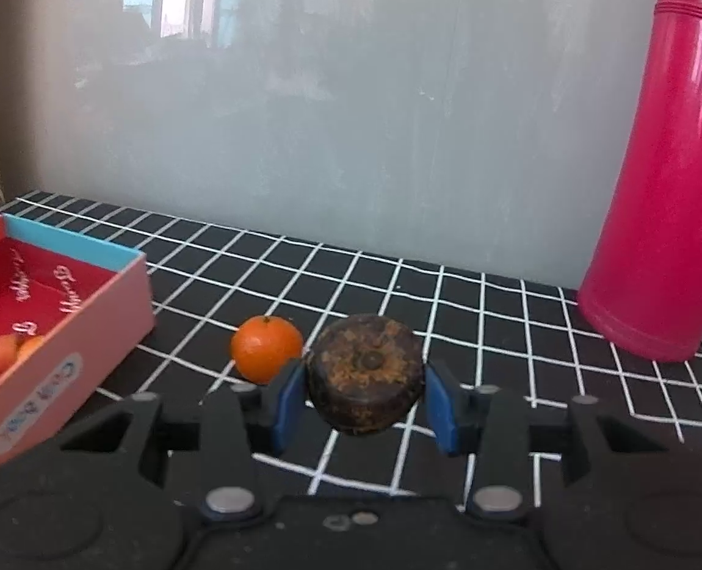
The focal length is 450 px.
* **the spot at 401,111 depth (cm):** 39.7
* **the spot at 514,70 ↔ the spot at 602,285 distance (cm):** 20.6
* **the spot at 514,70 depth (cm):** 35.4
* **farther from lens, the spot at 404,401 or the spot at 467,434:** spot at 404,401
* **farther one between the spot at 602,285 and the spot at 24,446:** spot at 602,285
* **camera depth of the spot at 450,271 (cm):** 41.8
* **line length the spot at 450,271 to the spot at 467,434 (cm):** 33.6
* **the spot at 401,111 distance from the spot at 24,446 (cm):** 39.3
